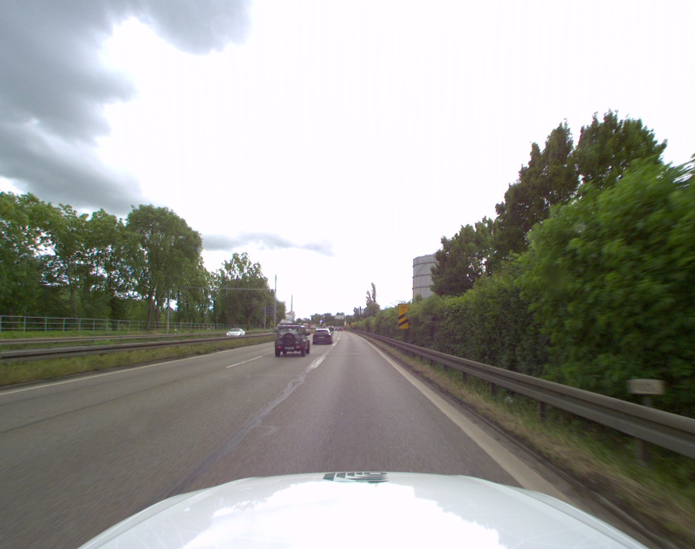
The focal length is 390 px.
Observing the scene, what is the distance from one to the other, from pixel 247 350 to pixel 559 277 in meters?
22.9

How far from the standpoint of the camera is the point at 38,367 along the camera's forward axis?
11.0 meters

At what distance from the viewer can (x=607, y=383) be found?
178 inches

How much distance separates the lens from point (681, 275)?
3.93 meters

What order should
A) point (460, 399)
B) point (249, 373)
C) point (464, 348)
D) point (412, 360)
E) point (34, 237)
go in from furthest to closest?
point (34, 237) → point (412, 360) → point (249, 373) → point (464, 348) → point (460, 399)

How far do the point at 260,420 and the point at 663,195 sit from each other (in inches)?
243

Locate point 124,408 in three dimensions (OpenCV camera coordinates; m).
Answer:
(-4.33, 2.58, 7.28)

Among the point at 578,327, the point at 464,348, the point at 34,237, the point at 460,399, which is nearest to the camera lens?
the point at 578,327

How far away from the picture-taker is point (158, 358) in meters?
17.6

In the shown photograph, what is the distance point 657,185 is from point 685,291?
4.35ft

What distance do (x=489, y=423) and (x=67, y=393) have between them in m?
9.61

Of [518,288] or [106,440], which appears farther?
[518,288]

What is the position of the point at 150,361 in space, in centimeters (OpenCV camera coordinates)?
(-855, 381, 1659)

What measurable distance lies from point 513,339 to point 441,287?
21.4 m

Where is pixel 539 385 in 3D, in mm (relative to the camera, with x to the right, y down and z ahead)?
(2724, 1564, 5340)

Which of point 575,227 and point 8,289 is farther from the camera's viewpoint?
point 8,289

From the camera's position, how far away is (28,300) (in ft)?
118

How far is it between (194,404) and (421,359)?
9.77m

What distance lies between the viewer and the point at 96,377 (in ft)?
39.0

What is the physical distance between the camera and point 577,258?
17.8 ft

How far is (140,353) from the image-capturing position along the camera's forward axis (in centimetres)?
1642

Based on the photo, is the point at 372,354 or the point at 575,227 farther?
the point at 372,354

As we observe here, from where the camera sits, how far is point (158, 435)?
17.7ft
